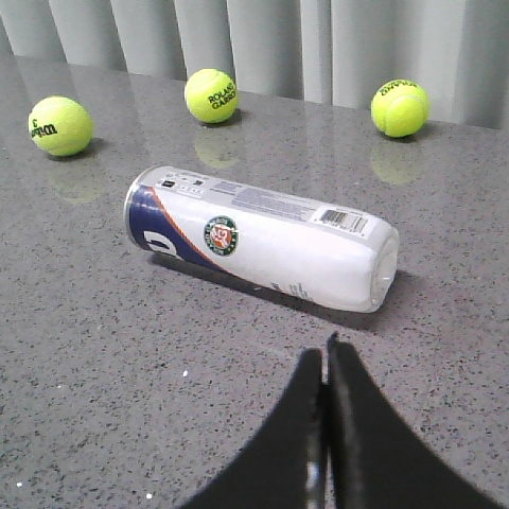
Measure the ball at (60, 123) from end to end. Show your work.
Real size: about 6.5 cm
Edge pixels: (60, 97), (60, 155)
Size in pixels = 155 - 97 = 58 px
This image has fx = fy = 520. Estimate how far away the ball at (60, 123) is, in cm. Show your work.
Depth = focal length * real size / size in pixels = 520 * 6.5 / 58 = 58.3 cm
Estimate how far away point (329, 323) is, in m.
0.38
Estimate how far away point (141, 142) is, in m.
0.65
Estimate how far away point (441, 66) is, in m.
0.65
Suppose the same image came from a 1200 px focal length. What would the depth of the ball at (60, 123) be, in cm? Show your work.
Depth = focal length * real size / size in pixels = 1200 * 6.5 / 58 = 134.5 cm
